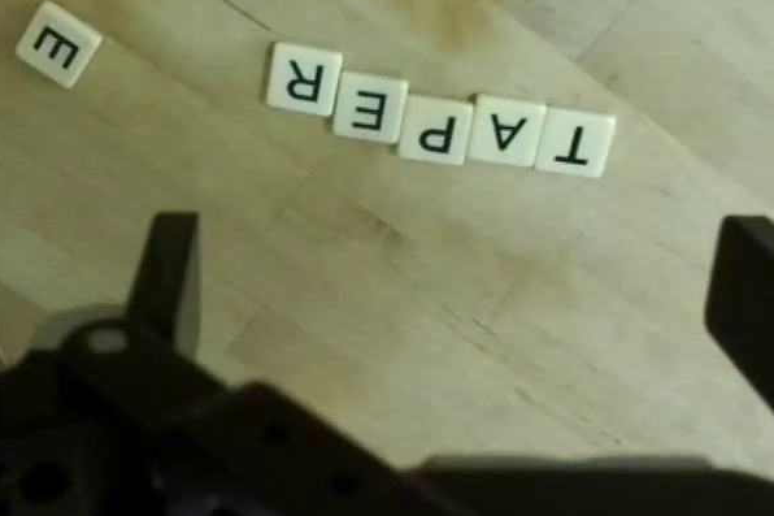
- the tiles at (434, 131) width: 0.7 in
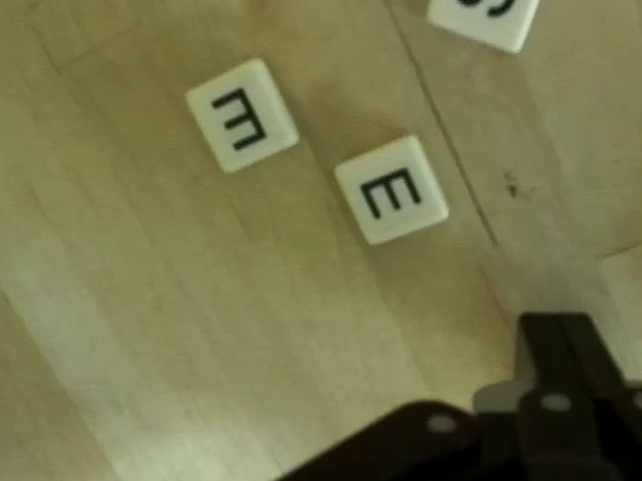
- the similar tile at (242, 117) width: 0.8 in
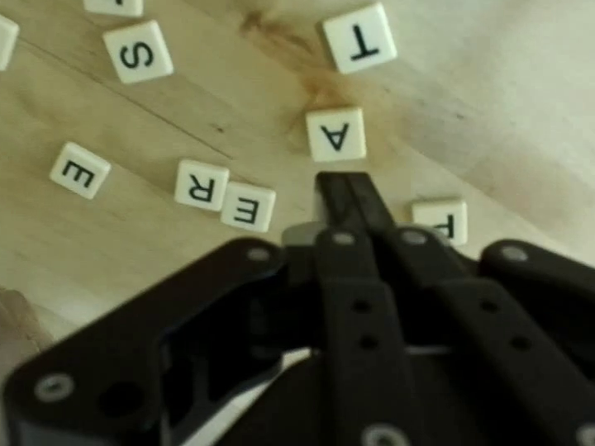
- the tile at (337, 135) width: 0.8 in
